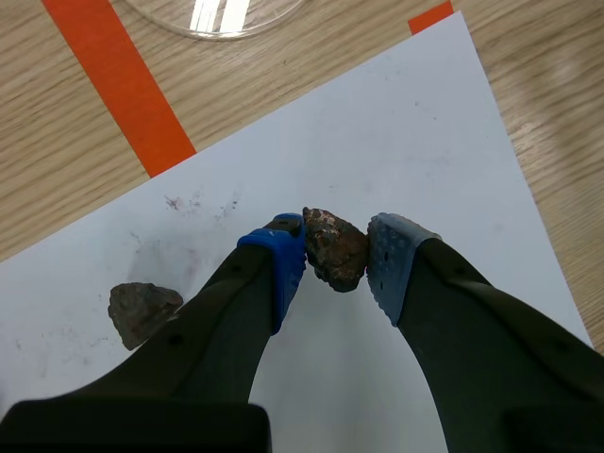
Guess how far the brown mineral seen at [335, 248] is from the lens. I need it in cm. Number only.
12.9
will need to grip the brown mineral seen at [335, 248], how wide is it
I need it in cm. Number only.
2.3
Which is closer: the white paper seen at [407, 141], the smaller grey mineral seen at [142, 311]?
smaller grey mineral
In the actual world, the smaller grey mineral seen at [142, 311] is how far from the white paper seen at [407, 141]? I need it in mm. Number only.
121
